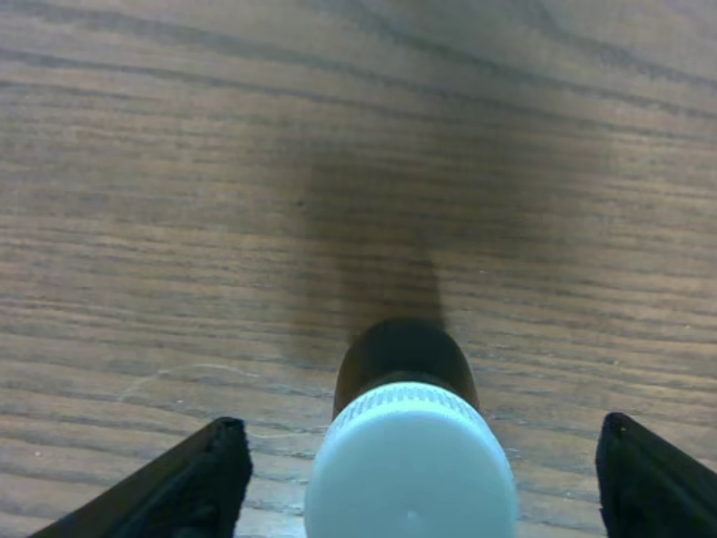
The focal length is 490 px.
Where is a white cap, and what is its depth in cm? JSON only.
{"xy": [413, 477], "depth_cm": 6.4}
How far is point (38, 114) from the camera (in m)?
0.18
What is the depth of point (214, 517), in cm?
8.3
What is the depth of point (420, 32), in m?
0.19
